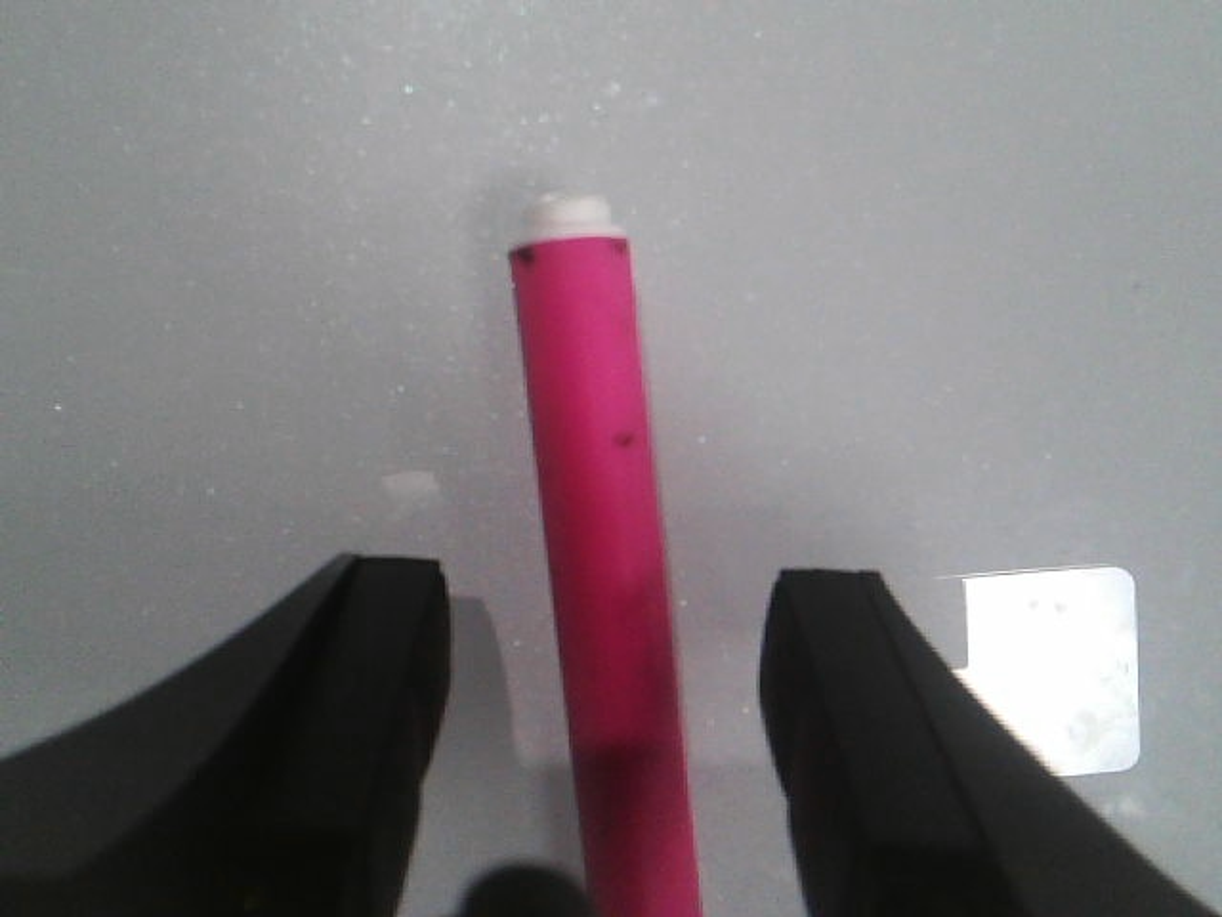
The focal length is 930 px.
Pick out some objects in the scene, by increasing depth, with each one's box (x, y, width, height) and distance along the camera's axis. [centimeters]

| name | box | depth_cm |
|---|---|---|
| pink marker | [510, 197, 191, 720] | 11.2 |
| white square sticker | [957, 567, 183, 209] | 13.3 |

